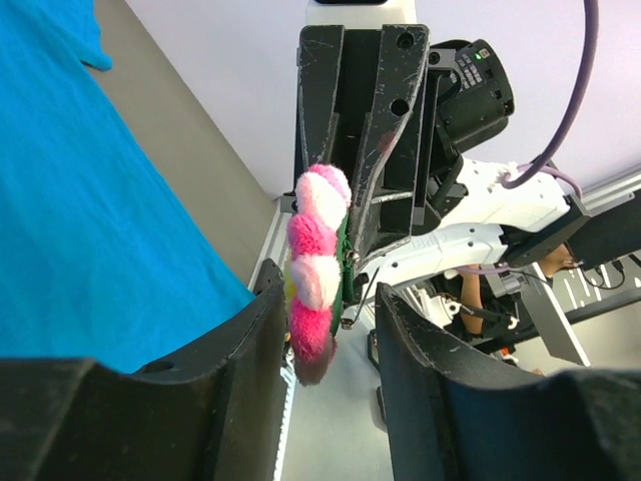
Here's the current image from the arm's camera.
- how far is the blue cloth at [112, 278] off the gripper centerline, left or right?
- It comes to 0.193 m left.
- Along the approach vector, what's the offset from the TCP to the blue cloth?
- About 0.116 m.
